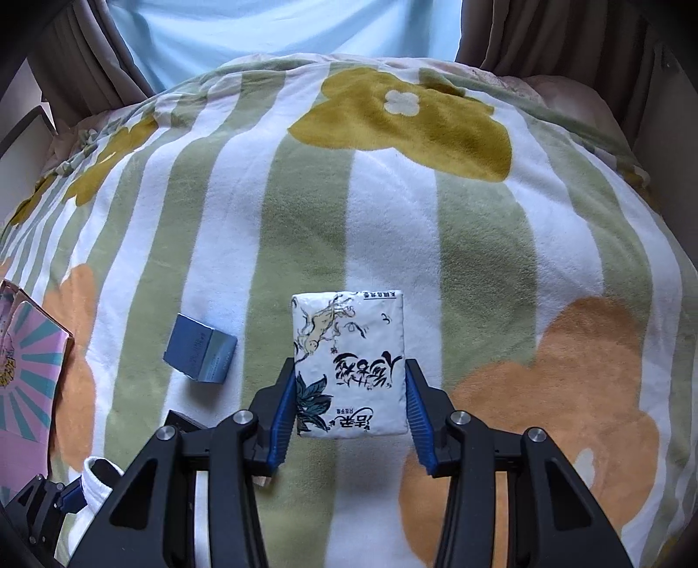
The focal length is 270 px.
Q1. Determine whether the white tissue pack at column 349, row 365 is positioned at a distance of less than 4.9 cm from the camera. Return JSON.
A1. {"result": false}

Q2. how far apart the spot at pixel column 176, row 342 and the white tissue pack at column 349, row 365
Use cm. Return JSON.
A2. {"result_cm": 12.2}

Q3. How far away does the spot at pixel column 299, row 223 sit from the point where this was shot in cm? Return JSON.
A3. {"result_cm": 18.7}

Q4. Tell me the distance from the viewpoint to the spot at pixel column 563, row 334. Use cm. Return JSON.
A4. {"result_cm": 14.1}

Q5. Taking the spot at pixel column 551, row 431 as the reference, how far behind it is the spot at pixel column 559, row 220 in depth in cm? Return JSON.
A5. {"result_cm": 3.0}

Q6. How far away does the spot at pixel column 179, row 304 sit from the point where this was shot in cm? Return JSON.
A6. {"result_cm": 18.5}

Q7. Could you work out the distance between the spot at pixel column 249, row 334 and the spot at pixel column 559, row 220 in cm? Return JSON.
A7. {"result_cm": 24.7}

